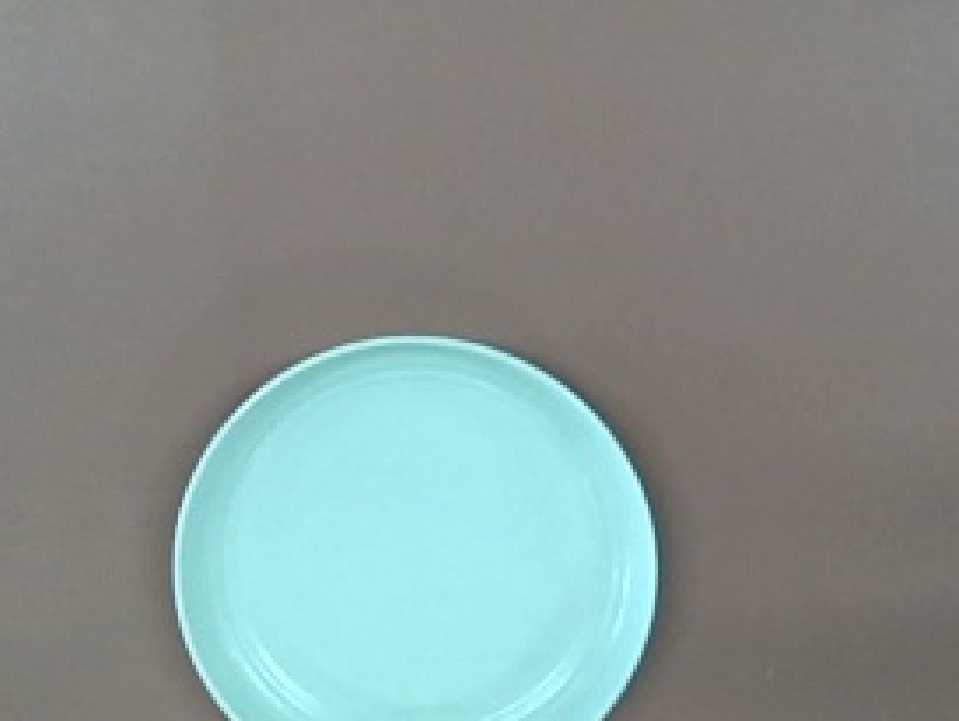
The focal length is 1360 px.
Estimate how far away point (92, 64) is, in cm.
55.4
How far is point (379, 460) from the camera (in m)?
0.571
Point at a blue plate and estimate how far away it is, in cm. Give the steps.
Location: (414, 568)
Edge pixels: (176, 570), (656, 570)
Size in pixels = 656 − 176 = 480 px
Physical size ≈ 19.9 cm
Depth = focal length × physical size ÷ size in pixels = 1360 × 19.9 ÷ 480 = 56.4 cm
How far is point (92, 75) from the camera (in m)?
0.555
